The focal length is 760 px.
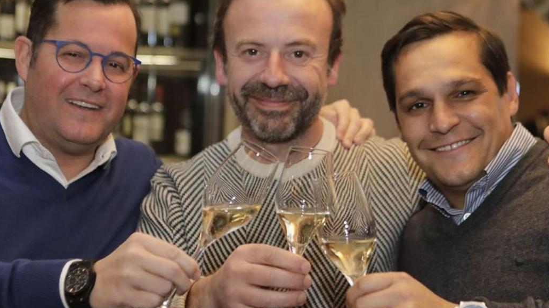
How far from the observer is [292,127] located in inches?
84.0

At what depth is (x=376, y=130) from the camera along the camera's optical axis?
3.82 meters

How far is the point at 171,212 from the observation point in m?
2.02

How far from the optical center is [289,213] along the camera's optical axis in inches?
58.1

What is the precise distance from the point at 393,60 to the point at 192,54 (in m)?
2.32

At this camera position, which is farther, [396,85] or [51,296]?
[396,85]

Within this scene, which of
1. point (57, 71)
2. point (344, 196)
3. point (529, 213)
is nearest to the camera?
point (344, 196)

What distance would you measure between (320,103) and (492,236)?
63cm

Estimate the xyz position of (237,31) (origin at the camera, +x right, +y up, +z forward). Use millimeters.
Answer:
(-105, 347, 2159)

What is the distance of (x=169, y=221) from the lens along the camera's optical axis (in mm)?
2010

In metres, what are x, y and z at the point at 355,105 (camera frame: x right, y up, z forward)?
(0.39, 0.23, 3.69)

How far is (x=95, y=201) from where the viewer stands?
2.10 metres

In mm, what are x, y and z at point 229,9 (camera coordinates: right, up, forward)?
(-129, 422, 2221)

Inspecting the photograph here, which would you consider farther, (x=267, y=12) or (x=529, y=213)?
(x=267, y=12)

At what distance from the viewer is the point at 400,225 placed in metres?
2.11

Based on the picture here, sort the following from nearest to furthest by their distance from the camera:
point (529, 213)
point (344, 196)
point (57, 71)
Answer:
point (344, 196) → point (529, 213) → point (57, 71)

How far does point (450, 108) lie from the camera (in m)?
1.89

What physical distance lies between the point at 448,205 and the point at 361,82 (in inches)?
71.5

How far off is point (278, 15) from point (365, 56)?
1.64 metres

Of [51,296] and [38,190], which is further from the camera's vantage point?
[38,190]

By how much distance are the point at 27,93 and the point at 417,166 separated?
1137 millimetres

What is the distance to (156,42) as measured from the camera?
13.7ft

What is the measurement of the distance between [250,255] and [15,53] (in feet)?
3.73
